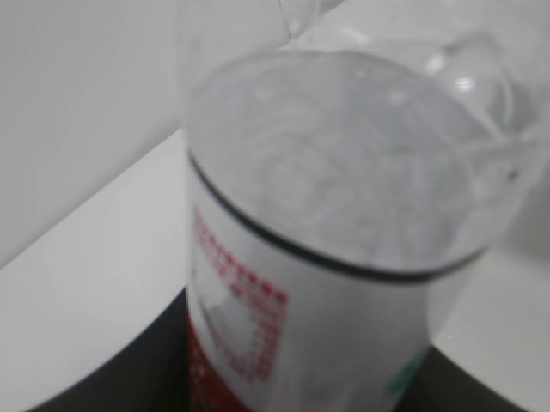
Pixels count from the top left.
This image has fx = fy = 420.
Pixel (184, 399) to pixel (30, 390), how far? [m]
About 0.223 m, straight-line.
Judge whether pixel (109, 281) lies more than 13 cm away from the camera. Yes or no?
yes
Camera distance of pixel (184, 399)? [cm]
Maybe 7.6 cm.
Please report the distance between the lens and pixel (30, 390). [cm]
Roughly 24.4 cm from the viewpoint.
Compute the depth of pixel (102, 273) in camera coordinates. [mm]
About 304 mm.
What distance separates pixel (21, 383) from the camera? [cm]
I'd estimate 24.9 cm.
